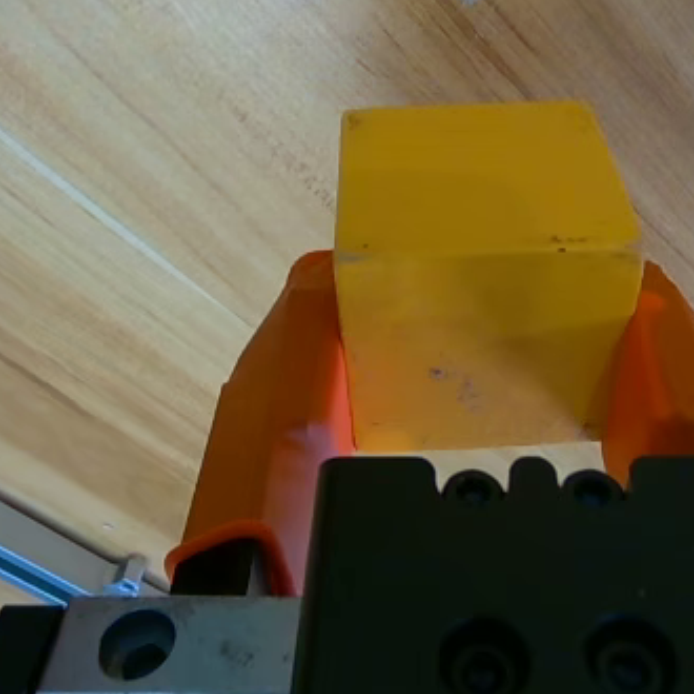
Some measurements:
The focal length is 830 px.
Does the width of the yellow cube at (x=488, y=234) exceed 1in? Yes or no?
Yes.
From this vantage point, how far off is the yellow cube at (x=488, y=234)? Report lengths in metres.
About 0.112m.
